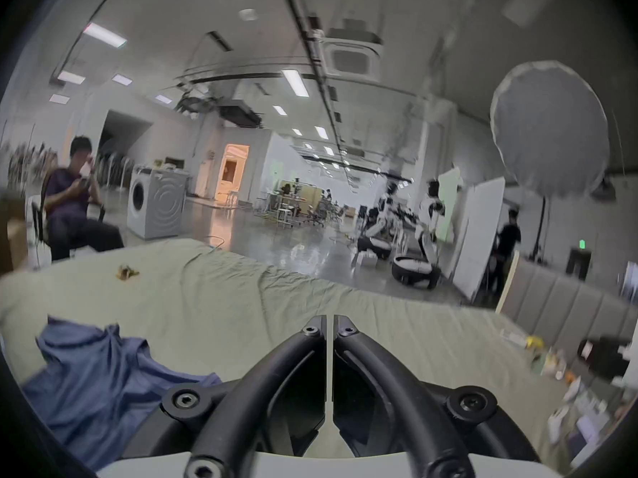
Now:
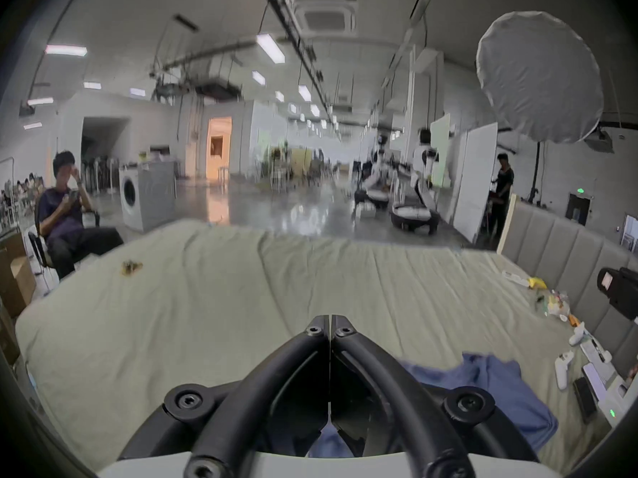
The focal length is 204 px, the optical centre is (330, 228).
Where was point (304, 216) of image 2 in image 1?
[304, 256]
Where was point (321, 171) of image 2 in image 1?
[327, 213]
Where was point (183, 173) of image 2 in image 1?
[193, 190]
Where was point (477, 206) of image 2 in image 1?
[478, 263]
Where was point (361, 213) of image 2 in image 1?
[362, 260]
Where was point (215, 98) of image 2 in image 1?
[236, 123]
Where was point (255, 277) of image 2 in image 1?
[253, 312]
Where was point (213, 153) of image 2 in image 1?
[225, 176]
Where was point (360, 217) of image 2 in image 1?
[361, 264]
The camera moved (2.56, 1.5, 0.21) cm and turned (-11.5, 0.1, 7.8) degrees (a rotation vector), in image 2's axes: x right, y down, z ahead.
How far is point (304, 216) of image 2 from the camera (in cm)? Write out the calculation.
Same point in image 1: (304, 256)
Lens distortion: small
With the camera's turn undone = (304, 256) rotated by (11.5, -0.1, -7.8) degrees = (305, 218)
Shift in y = 218 - 216 = 2 px, too small to triangulate
Depth: about 328.8 cm
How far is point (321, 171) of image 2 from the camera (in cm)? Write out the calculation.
Same point in image 1: (327, 213)
Lens distortion: small
With the camera's turn undone = (327, 213) rotated by (11.5, -0.1, -7.8) degrees = (322, 171)
Shift in x = 322 - 321 = 1 px, too small to triangulate
Depth: about 681.1 cm
